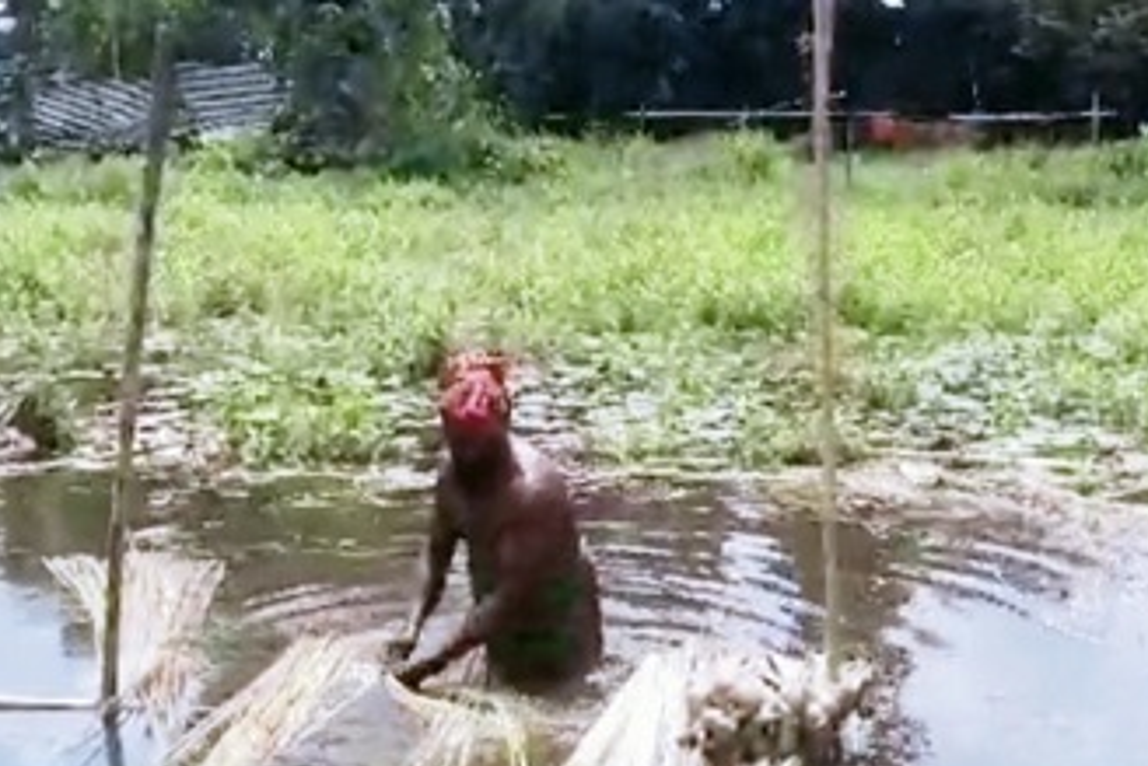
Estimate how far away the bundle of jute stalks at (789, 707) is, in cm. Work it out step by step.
Endpoints: (690, 686), (870, 686)
True size: about 37.3 cm
Apparent size = 870 - 690 = 180 px
Focal length: about 2530 px
Depth = focal length * true size / apparent size = 2530 * 37.3 / 180 = 524.3 cm
